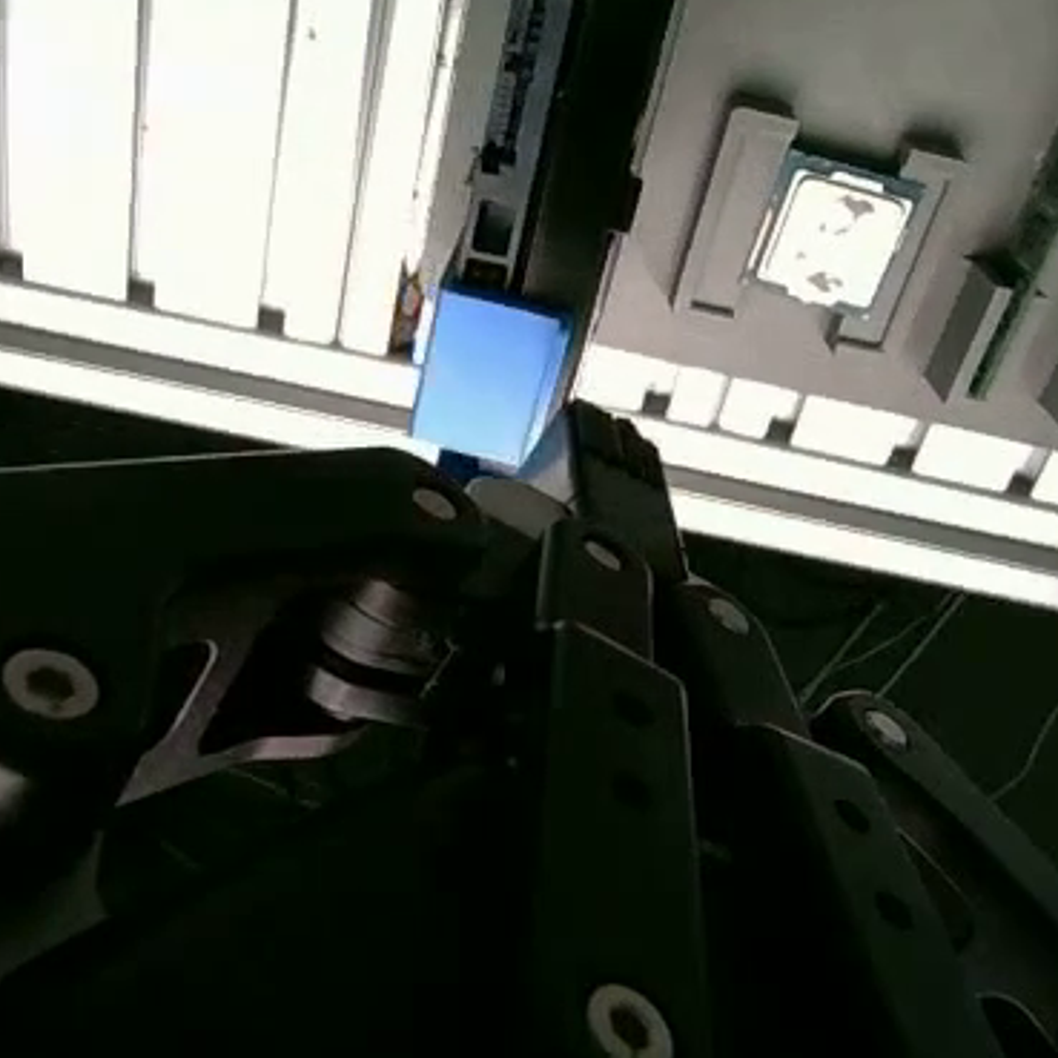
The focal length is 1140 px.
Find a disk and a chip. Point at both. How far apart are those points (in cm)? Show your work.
Disk: at (491, 371), depth ≈ 17.6 cm
Chip: at (841, 233), depth ≈ 29.9 cm
Gap across the image ≈ 10.8 cm
Depth gap = 29.9 - 17.6 = 12.3 cm
Total distance = sqrt(gap across the image^2 + depth gap^2) = sqrt(10.8^2 + 12.3^2) = 16.4 cm
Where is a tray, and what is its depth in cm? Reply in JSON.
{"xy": [735, 30], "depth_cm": 28.4}
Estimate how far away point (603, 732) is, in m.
0.09
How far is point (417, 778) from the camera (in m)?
0.09
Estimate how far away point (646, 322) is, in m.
0.33
